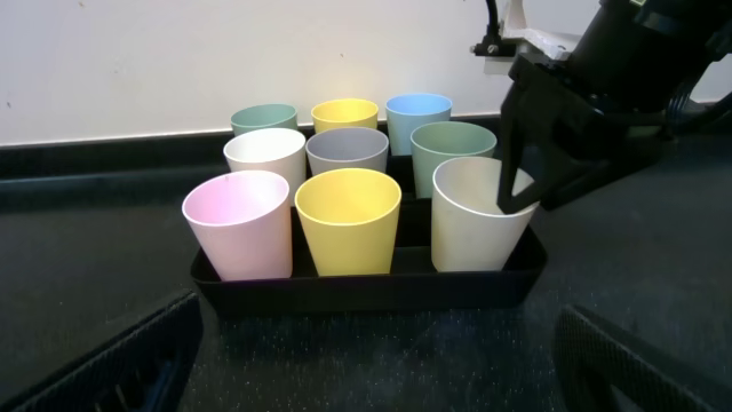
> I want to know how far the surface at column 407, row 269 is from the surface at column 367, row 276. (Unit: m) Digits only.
0.071
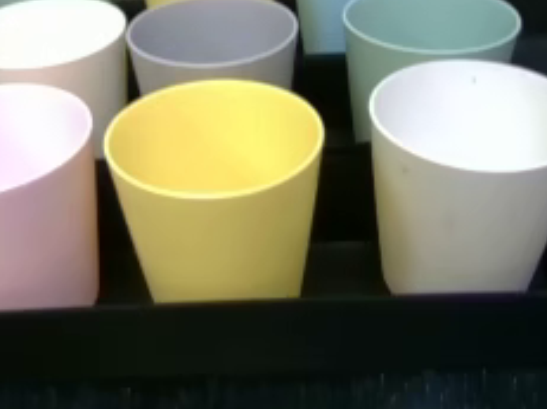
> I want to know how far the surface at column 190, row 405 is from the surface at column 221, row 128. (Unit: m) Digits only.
0.102
